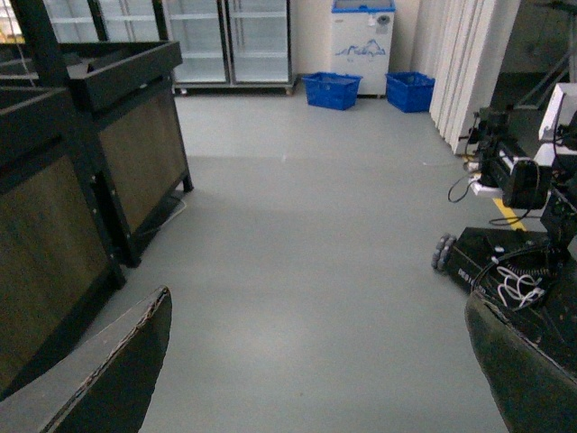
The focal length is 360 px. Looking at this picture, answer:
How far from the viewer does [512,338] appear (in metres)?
0.080

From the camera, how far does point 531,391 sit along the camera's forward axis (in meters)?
0.076

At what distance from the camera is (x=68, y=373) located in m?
0.067

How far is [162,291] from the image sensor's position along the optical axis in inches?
3.70

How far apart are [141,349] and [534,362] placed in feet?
0.281

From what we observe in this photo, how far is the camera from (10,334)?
838 mm

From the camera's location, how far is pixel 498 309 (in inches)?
3.43

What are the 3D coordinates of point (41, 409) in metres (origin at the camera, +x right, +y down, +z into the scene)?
(-0.041, 0.031, 0.059)

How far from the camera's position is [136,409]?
82 mm

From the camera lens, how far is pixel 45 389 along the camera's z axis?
63 millimetres

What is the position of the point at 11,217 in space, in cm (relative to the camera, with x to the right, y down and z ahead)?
(-66.0, -0.7, 84.5)

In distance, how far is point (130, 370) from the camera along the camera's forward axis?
78mm

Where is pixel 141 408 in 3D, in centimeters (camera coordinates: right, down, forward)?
(-3.5, 4.4, 8.4)
